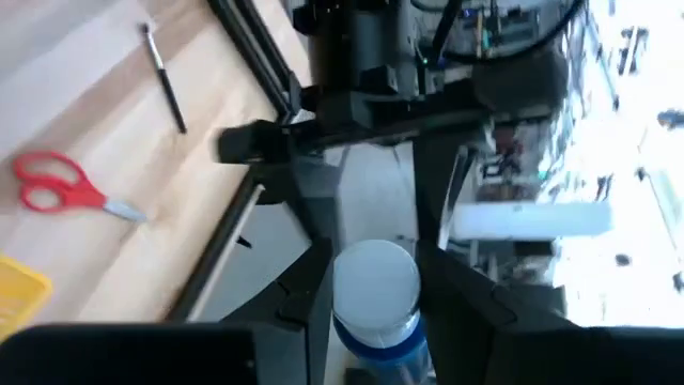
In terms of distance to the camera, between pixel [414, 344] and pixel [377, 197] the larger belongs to pixel [377, 197].
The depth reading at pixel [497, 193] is 515 cm.
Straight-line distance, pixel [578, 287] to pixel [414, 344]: 517 cm.
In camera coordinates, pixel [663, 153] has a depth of 400 cm.
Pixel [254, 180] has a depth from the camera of 56 cm.
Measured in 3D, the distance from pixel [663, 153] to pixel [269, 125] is 538 cm.
